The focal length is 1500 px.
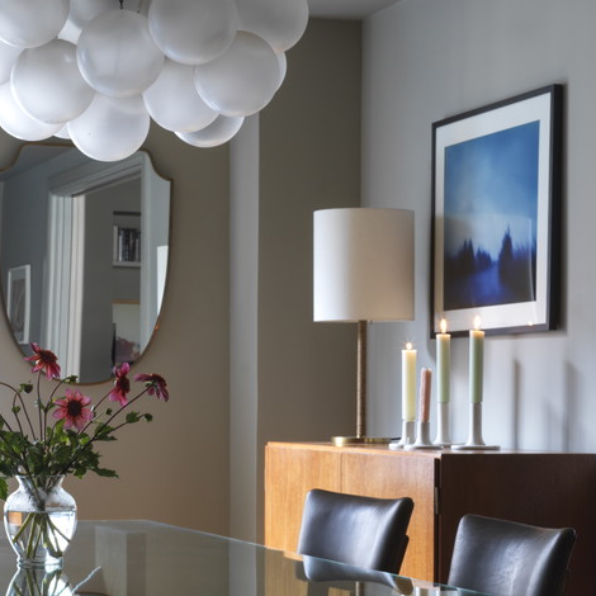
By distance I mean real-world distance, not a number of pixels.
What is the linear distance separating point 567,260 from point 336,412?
144 centimetres

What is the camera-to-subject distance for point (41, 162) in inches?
218

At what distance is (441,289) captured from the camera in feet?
16.8

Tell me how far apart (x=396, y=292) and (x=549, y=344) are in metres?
0.60

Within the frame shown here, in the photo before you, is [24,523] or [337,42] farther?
[337,42]

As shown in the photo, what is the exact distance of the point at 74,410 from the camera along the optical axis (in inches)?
113

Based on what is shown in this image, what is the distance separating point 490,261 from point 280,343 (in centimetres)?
104

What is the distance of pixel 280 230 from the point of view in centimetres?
560

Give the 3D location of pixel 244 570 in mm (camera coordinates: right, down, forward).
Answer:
(-103, 526, 2863)

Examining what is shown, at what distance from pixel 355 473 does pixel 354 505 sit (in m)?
0.94

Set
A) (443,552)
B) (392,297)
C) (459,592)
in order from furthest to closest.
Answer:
(392,297) → (443,552) → (459,592)

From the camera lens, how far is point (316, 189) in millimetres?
5678

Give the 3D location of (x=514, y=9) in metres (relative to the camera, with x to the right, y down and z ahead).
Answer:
(0.67, -0.89, 4.80)

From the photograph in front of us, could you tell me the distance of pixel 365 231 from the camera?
490 cm

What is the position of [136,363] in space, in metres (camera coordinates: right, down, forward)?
(-0.61, 0.25, 5.62)

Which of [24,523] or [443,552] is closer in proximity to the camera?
[24,523]

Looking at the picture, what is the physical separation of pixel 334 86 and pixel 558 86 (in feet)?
4.50

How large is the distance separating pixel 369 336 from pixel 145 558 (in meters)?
2.71

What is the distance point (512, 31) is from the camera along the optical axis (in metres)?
4.80

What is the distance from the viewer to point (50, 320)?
216 inches

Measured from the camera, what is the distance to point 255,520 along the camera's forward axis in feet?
18.0

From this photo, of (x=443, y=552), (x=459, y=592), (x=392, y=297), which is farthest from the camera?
(x=392, y=297)

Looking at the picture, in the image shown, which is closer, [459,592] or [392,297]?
[459,592]
